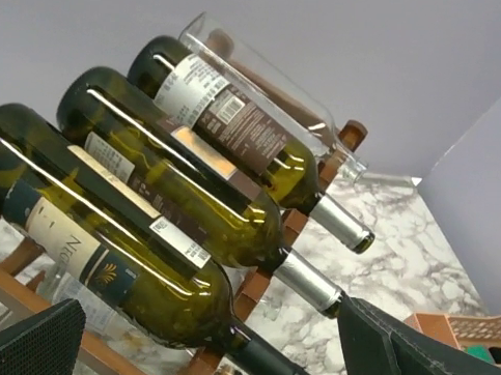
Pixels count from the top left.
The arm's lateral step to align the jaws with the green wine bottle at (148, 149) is 5.7 cm left.
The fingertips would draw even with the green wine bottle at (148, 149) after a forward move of 20.9 cm.
